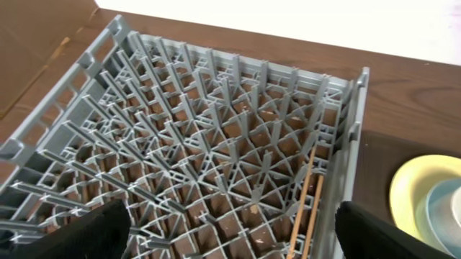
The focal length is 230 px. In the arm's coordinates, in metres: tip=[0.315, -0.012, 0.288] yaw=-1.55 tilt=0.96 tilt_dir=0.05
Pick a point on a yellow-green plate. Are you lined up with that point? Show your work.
Yellow-green plate: pixel (429, 169)
Going straight down, the gripper lands at: (238, 245)
Error right in the image ≈ 0.313 m
Error up in the image ≈ 0.111 m
Image right, in the arm's axes = (cos(yaw), sin(yaw)) = (cos(-1.55), sin(-1.55)) = (0.021, -1.000)
Image up, in the arm's axes = (-sin(yaw), cos(yaw)) = (1.000, 0.021)
Move = error right · image right + error up · image up = 0.313 · (0.021, -1.000) + 0.111 · (1.000, 0.021) = (0.118, -0.311) m
Goal = tip + move = (0.315, -0.012) + (0.118, -0.311) = (0.433, -0.323) m
Distance to move = √(0.118² + (-0.311)²) = 0.333 m
Lined up (within 0.02 m)? 0.333 ≥ 0.02, so no
